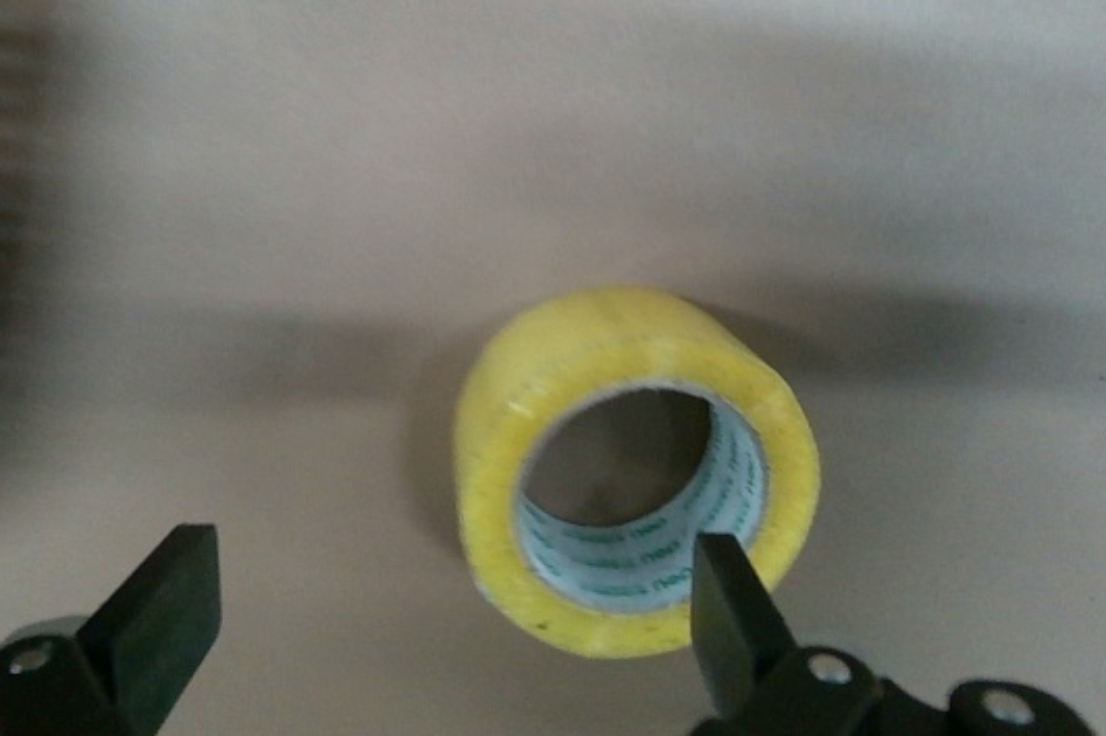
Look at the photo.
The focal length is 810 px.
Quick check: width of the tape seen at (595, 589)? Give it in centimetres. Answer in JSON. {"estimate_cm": 11.0}
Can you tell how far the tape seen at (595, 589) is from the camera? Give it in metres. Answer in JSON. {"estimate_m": 0.255}
